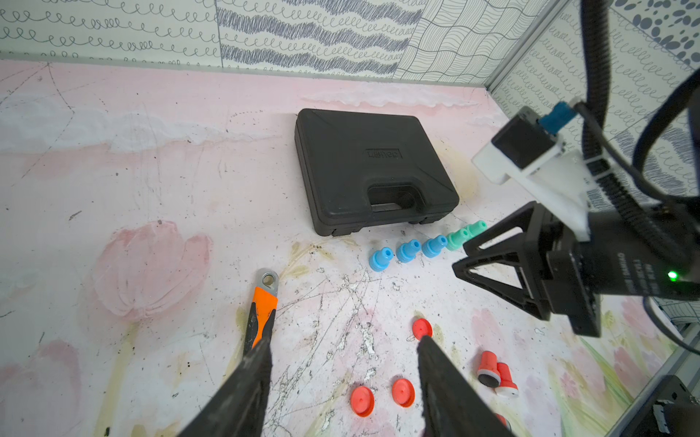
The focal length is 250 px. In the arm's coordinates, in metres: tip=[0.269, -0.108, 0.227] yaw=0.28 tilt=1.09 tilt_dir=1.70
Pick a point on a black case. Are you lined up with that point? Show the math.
Black case: at (373, 170)
Spot straight below the gripper: (290, 376)
Error right in the image ≈ 0.083 m
Error up in the image ≈ 0.236 m
Image right, in the arm's axes = (cos(yaw), sin(yaw)) = (cos(0.28), sin(0.28)) = (0.961, 0.276)
Image up, in the arm's axes = (-sin(yaw), cos(yaw)) = (-0.276, 0.961)
Move = error right · image right + error up · image up = 0.083 · (0.961, 0.276) + 0.236 · (-0.276, 0.961) = (0.015, 0.250) m
Goal = tip + move = (0.269, -0.108) + (0.015, 0.250) = (0.284, 0.142) m
Distance to move = √(0.015² + 0.250²) = 0.250 m
Lined up (within 0.02 m)? 0.250 ≥ 0.02, so no
